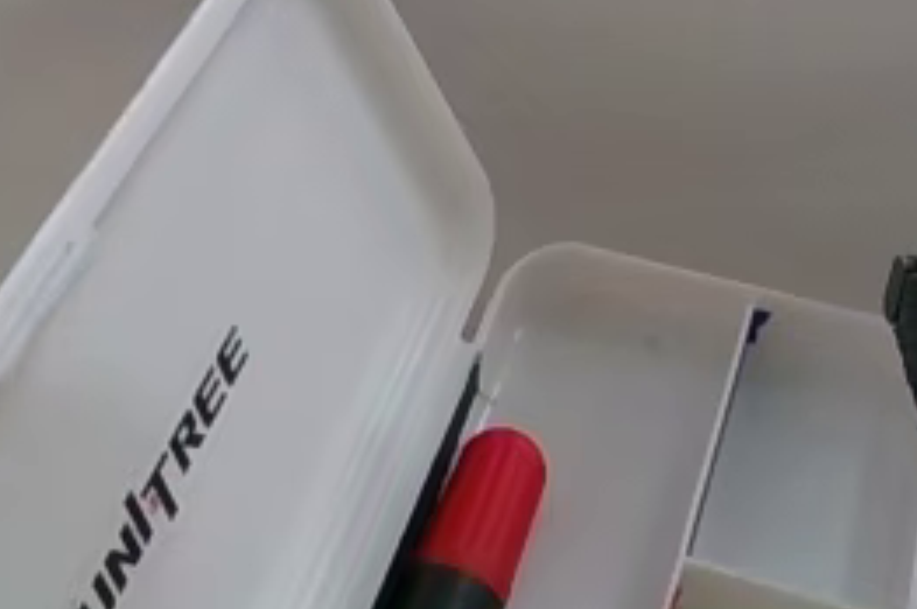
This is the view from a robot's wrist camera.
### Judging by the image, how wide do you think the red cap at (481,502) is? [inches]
Close to 0.6 inches.

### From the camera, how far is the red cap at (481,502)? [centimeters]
24.6 centimeters, roughly.

